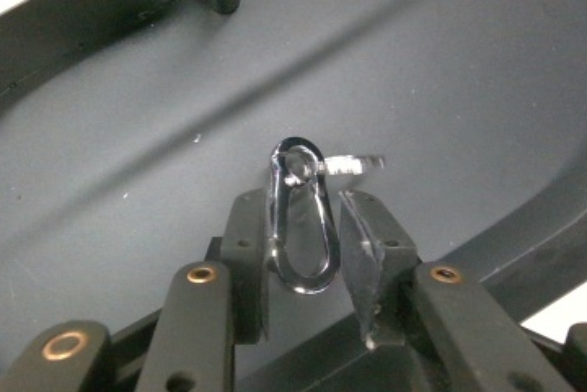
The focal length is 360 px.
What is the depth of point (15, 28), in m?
0.11
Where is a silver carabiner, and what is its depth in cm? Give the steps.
Pixel: (292, 175)
Endpoints: (303, 139), (303, 293)
Size in the image = 293 - 139 = 154 px
True size ~ 4.3 cm
Distance from the camera = focal length * true size / size in the image = 360 * 4.3 / 154 = 10.1 cm
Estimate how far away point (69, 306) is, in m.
0.13
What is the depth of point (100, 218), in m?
0.13
